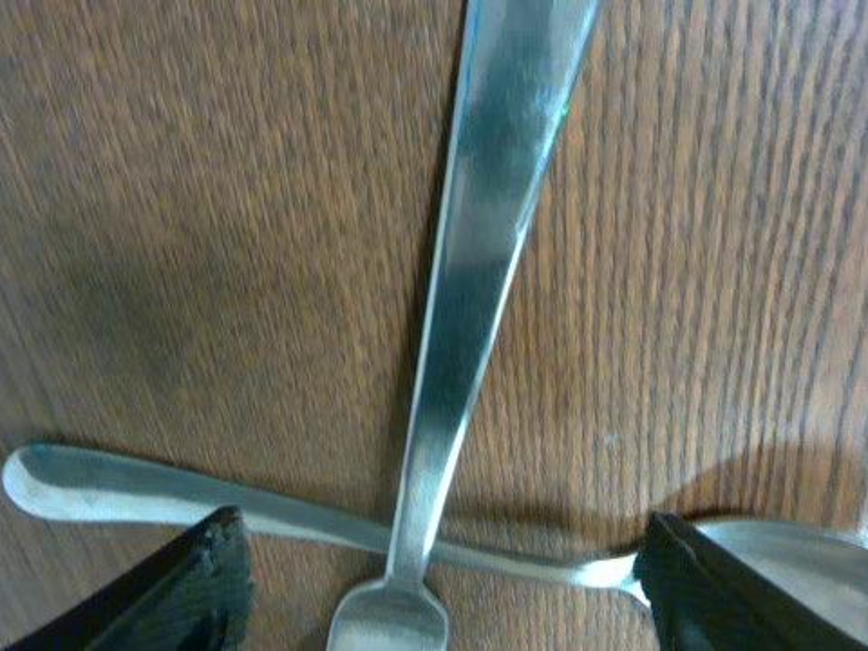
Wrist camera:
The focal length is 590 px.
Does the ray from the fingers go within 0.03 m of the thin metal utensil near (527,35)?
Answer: no
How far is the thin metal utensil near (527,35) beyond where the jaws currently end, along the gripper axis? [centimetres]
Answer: 2.1 cm
